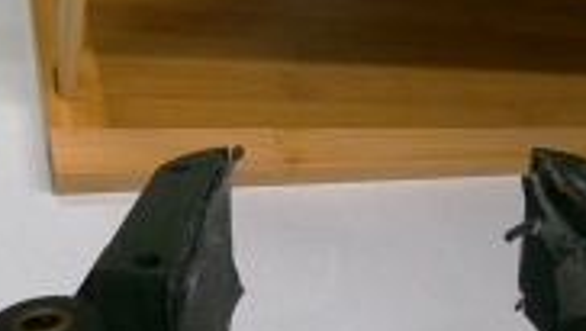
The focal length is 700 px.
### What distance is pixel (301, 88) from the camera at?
0.289 metres

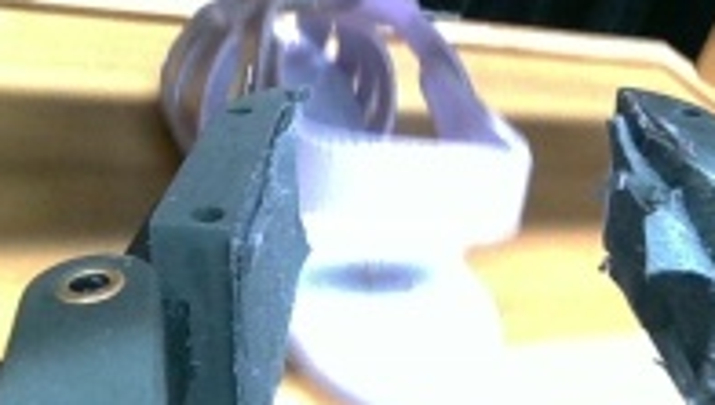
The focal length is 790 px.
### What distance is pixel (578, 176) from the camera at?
0.309 metres

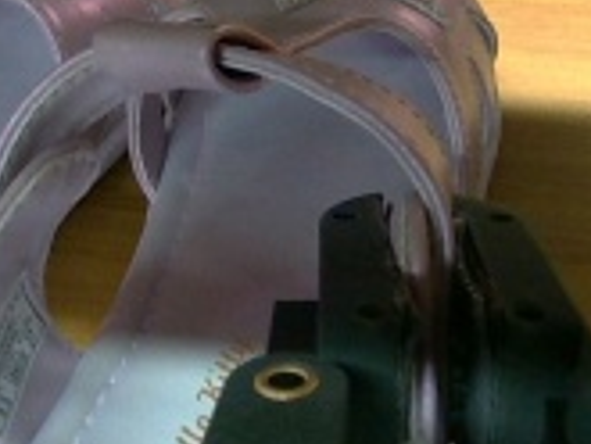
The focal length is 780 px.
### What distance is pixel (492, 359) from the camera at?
0.075 metres

